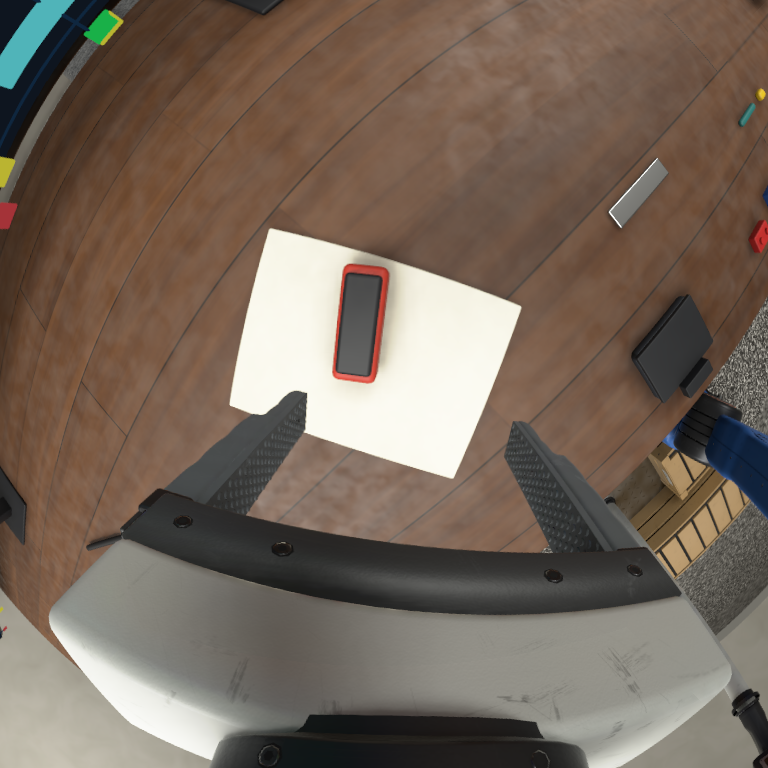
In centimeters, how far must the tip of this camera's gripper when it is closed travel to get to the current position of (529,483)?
7.7

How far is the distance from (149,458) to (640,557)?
2.081ft

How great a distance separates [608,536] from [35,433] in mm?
953

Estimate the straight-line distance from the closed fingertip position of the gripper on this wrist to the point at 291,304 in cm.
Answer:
27.4

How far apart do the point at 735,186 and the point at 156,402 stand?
992 mm

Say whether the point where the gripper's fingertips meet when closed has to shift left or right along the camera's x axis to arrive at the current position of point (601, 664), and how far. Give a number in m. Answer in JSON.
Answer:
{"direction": "right", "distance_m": 0.023}

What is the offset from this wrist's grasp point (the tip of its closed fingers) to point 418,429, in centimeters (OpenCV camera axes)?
(2.9, 3.3, 24.1)

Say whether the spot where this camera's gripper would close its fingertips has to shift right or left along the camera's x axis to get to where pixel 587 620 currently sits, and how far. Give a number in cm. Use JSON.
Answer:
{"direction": "right", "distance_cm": 2.5}

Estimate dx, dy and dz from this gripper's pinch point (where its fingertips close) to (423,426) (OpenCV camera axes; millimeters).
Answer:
(35, 29, 240)

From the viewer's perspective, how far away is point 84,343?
459mm

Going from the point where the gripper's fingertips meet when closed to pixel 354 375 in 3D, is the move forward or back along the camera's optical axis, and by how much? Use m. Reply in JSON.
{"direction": "forward", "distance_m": 0.181}

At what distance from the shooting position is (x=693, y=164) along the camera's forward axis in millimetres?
320

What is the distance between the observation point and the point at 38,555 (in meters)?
0.665

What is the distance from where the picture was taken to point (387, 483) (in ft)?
1.563

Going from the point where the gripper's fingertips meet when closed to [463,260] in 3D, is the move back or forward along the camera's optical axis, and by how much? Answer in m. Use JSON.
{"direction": "forward", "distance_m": 0.189}

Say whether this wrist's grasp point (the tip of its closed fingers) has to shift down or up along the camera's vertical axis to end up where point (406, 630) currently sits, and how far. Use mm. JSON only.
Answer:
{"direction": "down", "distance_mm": 16}

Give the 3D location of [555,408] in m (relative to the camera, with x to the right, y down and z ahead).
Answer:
(0.224, 0.032, 0.433)

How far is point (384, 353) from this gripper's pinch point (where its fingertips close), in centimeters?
22.8

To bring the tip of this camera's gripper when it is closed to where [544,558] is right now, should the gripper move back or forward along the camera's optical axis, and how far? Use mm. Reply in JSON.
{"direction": "back", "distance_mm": 136}

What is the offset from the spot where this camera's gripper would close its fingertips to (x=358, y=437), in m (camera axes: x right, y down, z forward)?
(-0.047, 0.044, 0.250)
